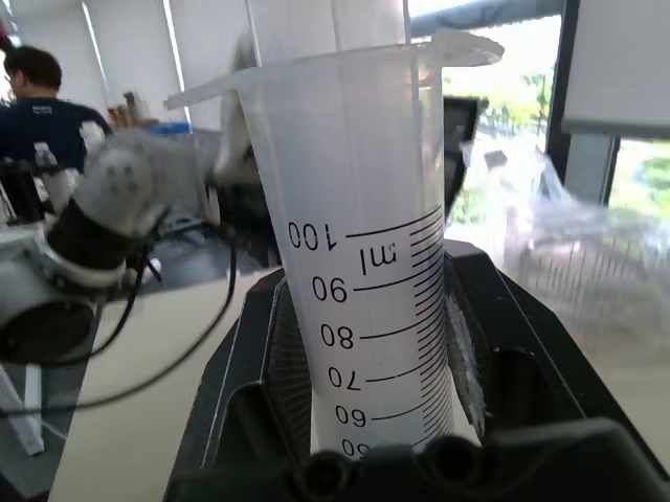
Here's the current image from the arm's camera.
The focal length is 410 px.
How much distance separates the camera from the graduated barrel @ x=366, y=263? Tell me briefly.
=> The distance from the camera to the graduated barrel @ x=366, y=263 is 7.0 cm.
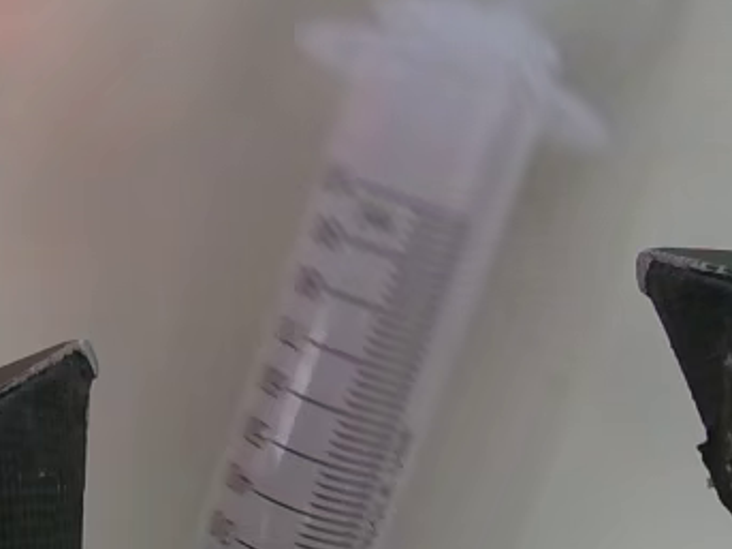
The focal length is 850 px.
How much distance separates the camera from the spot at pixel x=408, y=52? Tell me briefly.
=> The distance from the camera to the spot at pixel x=408, y=52 is 13.8 cm.
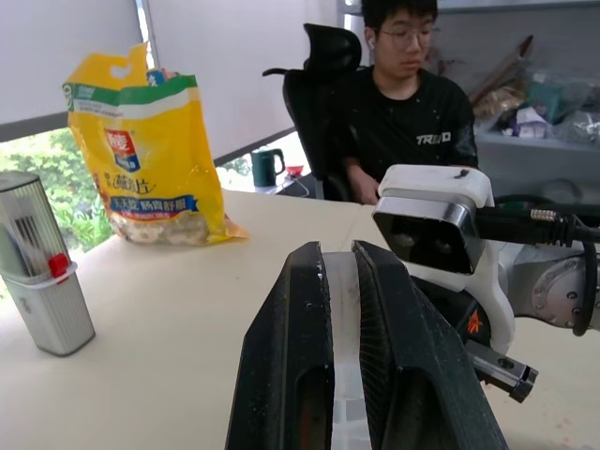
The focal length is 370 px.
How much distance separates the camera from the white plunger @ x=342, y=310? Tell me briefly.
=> The distance from the camera to the white plunger @ x=342, y=310 is 8.4 cm.
